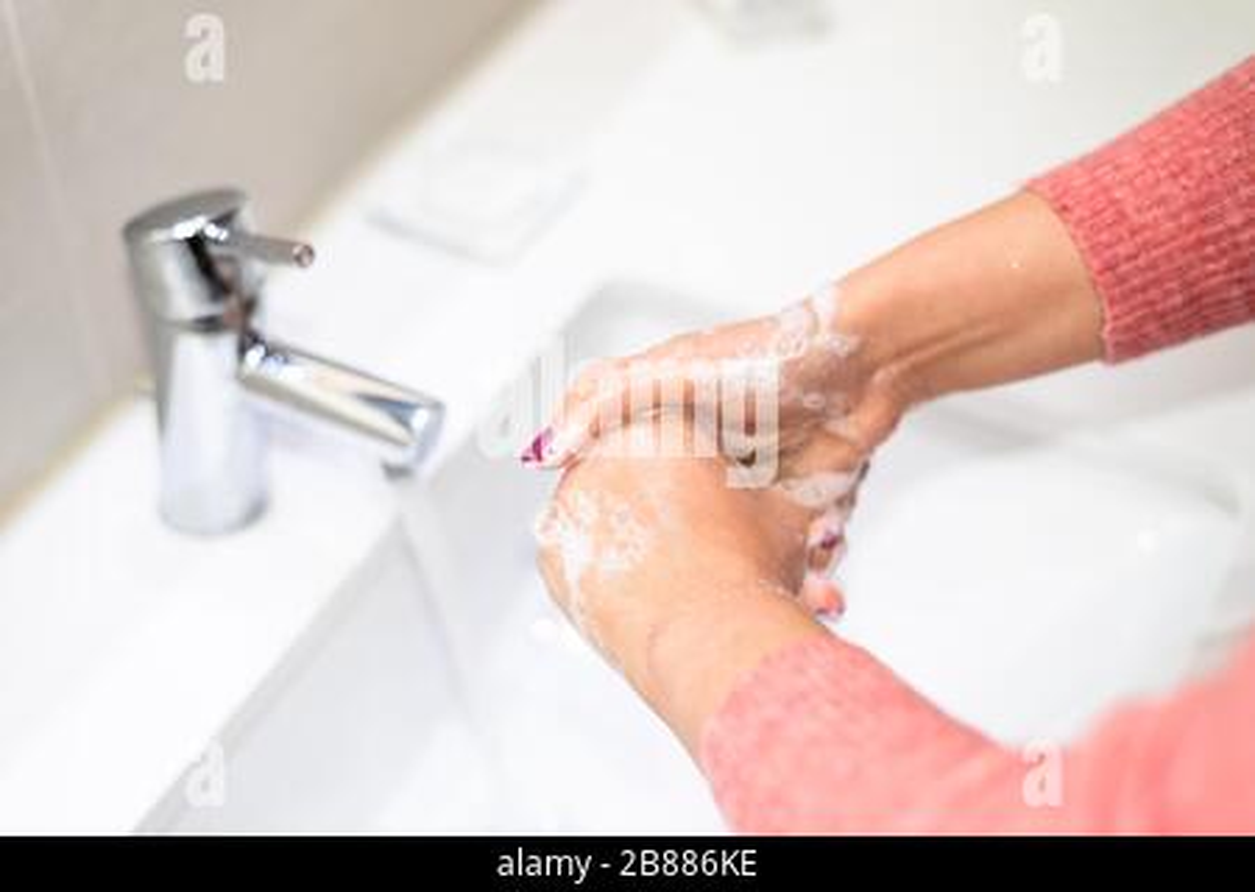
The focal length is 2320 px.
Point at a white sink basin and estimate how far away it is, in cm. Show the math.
Pixel: (567, 731)
Opposite edges: (149, 823), (1236, 514)
Apparent size = √((1236 − 149)² + (823 − 514)²) = 1130 px
Physical size ≈ 44.9 cm
Distance = focal length × physical size ÷ apparent size = 2320 × 44.9 ÷ 1130 = 92.2 cm
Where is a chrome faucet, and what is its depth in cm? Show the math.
Pixel: (244, 363)
Opposite edges: (154, 207), (394, 469)
Apparent size = √((394 − 154)² + (469 − 207)²) = 355 px
Physical size ≈ 12.3 cm
Distance = focal length × physical size ÷ apparent size = 2320 × 12.3 ÷ 355 = 80.4 cm
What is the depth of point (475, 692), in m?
0.920
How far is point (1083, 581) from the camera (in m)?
0.935
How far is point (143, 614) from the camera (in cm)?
82.1
